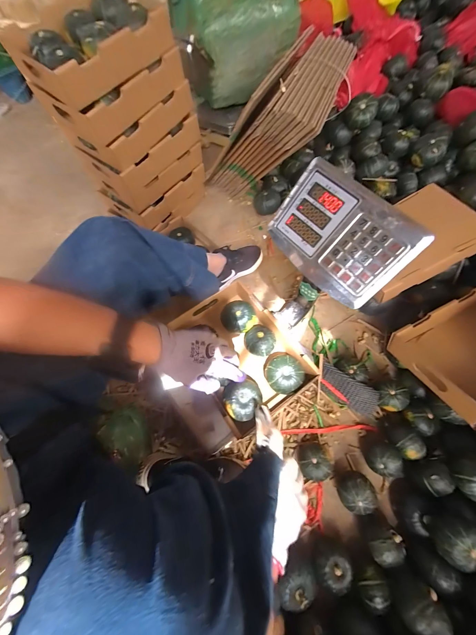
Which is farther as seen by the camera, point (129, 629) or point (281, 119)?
point (281, 119)

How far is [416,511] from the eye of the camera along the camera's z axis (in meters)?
0.49

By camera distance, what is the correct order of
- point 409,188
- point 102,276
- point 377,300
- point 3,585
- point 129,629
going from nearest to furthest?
1. point 129,629
2. point 3,585
3. point 102,276
4. point 377,300
5. point 409,188

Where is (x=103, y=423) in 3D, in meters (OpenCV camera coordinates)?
(-0.266, 0.209, 0.477)

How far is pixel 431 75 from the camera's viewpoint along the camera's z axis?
84.8 centimetres

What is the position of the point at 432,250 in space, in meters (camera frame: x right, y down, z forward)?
(0.483, -0.168, 0.601)

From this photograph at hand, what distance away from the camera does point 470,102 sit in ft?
2.63

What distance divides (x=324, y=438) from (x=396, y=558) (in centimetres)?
22.9

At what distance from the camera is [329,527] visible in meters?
0.53

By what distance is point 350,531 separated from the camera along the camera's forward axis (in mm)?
522

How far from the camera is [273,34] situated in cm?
83.9

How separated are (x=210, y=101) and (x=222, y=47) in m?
0.17

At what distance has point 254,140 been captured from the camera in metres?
0.76

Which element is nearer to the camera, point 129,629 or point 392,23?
point 129,629

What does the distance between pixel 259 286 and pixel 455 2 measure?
196.1 cm

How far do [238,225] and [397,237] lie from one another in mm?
635

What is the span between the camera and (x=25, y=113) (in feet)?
3.71

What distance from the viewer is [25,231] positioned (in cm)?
91.5

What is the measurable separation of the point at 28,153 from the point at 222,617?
159.0 cm

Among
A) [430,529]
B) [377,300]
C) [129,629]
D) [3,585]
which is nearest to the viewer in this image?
[129,629]

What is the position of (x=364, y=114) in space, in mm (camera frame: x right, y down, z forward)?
(441, -707, 841)

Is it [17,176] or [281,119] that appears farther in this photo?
[17,176]

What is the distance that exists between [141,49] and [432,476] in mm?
1112
